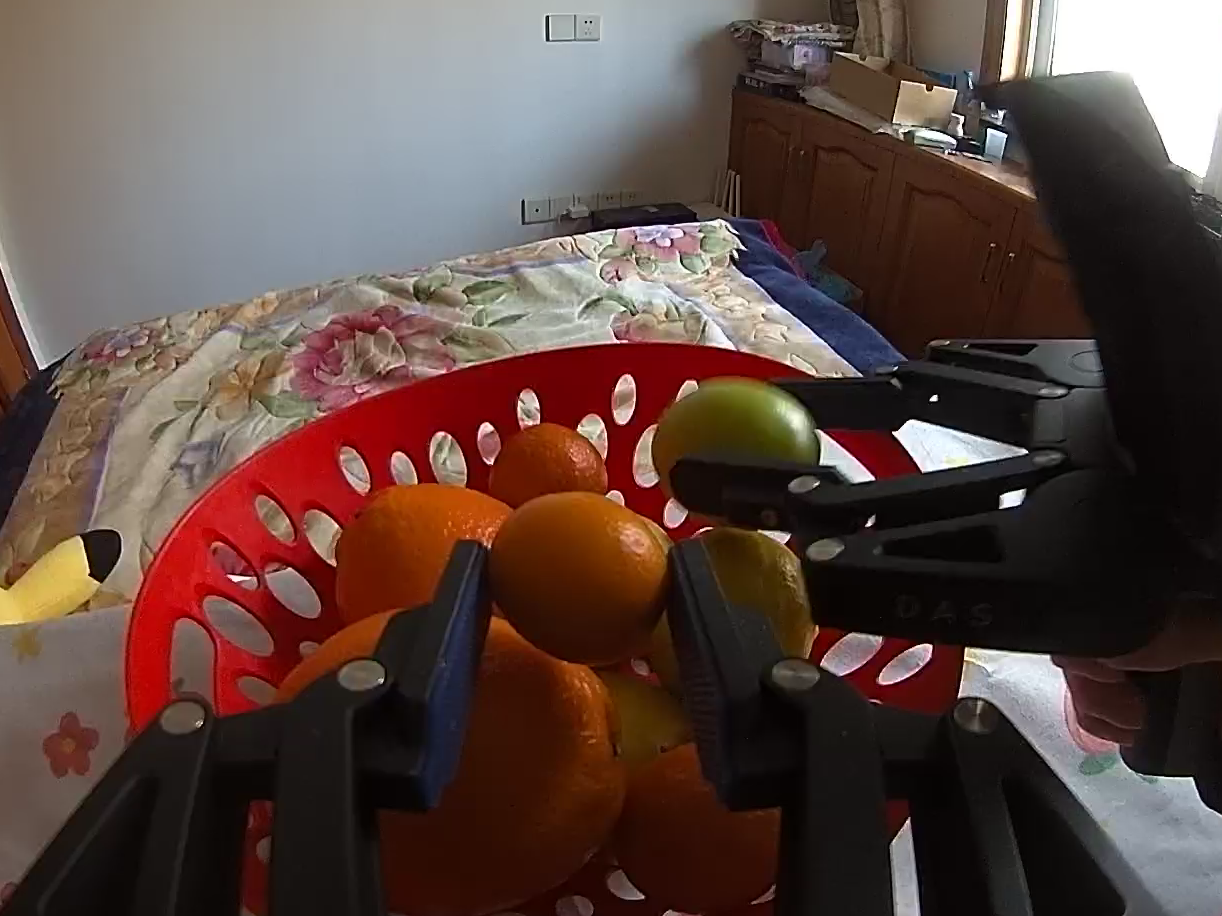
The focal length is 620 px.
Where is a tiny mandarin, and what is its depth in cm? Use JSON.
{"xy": [540, 461], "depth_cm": 22.8}
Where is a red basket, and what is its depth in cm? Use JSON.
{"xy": [335, 461], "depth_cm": 22.4}
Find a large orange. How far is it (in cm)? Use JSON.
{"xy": [396, 547], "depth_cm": 17.7}
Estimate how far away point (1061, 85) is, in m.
0.06
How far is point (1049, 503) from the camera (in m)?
0.10
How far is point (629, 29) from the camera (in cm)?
167.4
